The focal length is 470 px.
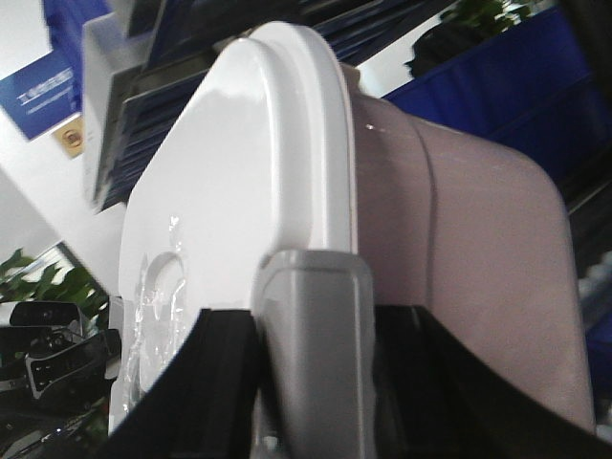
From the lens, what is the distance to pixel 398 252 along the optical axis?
0.14 m

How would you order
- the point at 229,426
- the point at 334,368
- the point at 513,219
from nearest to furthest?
the point at 229,426 → the point at 334,368 → the point at 513,219

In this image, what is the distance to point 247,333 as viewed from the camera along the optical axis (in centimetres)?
9.8

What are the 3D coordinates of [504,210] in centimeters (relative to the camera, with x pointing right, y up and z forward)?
(7.1, 0.1, 17.1)

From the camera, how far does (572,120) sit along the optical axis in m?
0.89

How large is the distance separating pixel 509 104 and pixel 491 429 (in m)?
0.91

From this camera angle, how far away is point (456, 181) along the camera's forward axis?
0.506ft

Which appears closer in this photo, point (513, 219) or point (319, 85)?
point (319, 85)

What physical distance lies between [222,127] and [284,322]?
0.07 metres

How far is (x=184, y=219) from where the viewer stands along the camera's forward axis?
7.32 inches

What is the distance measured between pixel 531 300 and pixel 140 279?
0.19 metres

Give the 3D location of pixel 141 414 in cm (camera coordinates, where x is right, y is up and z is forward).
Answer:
(-2.5, -3.1, 7.5)

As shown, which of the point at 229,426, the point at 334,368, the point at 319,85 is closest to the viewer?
the point at 229,426

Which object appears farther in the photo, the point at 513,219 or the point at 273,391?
the point at 513,219

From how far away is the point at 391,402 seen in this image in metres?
0.08

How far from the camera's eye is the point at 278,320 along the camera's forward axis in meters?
0.10

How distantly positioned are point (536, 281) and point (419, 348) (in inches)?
4.06

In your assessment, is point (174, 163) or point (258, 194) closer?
point (258, 194)

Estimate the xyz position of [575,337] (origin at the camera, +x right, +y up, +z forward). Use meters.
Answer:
(0.110, -0.050, 0.196)

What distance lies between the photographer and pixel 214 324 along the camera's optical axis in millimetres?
101

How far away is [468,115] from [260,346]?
84.4cm

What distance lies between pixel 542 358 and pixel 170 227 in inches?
6.11

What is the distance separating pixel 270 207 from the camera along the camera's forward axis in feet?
0.39
